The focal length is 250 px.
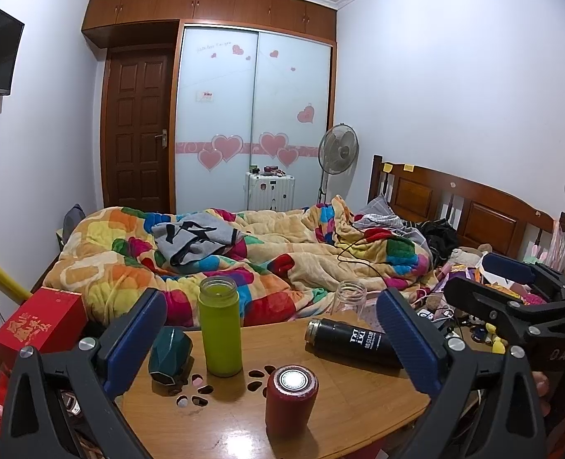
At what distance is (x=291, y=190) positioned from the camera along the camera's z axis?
2.072 m

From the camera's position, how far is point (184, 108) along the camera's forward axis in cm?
196.4

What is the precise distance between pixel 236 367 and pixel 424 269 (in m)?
0.867

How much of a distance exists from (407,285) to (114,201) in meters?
2.997

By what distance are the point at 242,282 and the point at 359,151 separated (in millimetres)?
1783

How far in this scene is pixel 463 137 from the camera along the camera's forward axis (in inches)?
43.87

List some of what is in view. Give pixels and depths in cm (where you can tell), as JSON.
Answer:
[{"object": "green cup", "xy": [219, 327], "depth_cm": 35.1}, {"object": "red box", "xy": [41, 322]}, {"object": "clear glass cup", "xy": [350, 298]}, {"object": "small wooden table", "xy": [338, 401], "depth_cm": 35.0}, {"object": "dark teal cup", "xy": [169, 353], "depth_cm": 35.2}, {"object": "black cup", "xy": [352, 341], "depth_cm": 43.1}]

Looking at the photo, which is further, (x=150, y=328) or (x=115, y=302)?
(x=115, y=302)

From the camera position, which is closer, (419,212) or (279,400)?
(279,400)

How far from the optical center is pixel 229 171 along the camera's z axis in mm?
2311

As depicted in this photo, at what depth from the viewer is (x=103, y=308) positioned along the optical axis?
0.546 metres

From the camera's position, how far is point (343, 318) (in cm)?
57.5

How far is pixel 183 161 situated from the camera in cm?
213.5

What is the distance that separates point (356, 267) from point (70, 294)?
0.995 metres

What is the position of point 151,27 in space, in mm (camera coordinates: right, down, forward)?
(-1231, -1915, 1587)

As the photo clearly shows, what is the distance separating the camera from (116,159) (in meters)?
2.368

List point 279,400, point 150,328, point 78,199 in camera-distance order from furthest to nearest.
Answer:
point 78,199, point 279,400, point 150,328

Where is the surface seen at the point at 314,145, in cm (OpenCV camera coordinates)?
(32.6, -85.0, 247.3)
